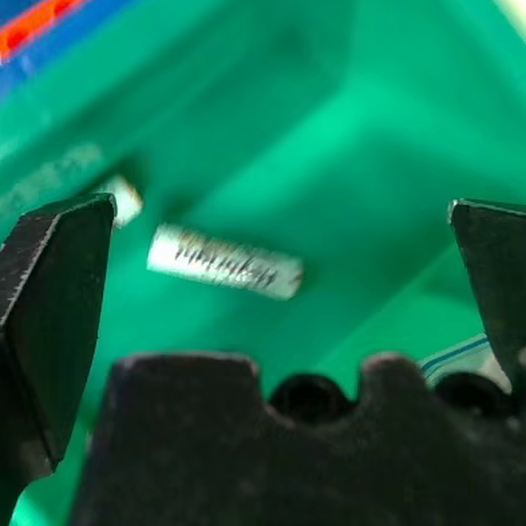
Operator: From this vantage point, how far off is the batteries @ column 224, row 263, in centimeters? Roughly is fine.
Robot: 18 centimeters
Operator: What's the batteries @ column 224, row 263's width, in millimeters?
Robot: 15 millimeters
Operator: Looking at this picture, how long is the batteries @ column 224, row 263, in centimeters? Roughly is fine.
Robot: 5 centimeters
